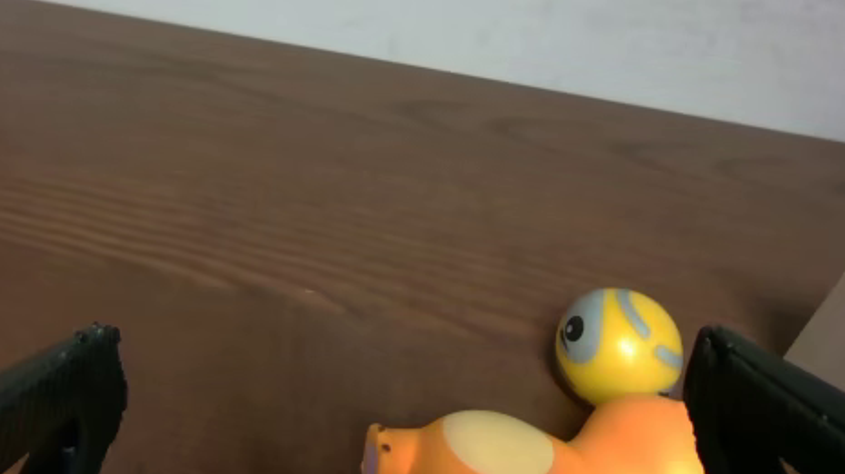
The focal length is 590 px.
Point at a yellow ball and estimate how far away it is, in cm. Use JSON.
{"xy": [616, 338], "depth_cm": 26.5}
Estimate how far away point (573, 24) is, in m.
0.578
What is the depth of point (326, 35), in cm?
62.0
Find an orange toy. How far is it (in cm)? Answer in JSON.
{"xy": [636, 440], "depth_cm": 21.4}
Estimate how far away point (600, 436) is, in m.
0.220
